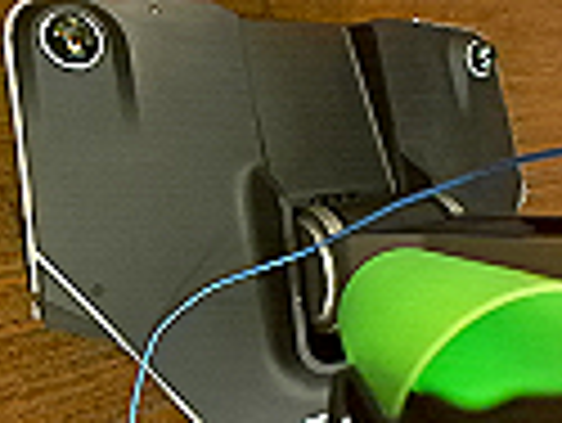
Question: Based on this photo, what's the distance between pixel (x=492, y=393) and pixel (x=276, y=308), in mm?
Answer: 233

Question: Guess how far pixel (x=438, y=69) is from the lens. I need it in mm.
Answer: 577

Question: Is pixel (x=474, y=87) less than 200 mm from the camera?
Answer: nope

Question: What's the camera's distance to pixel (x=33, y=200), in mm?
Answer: 360

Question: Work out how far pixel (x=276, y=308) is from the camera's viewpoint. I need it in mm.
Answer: 411

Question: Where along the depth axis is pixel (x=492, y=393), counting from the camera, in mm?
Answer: 208

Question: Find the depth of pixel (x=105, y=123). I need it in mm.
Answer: 392

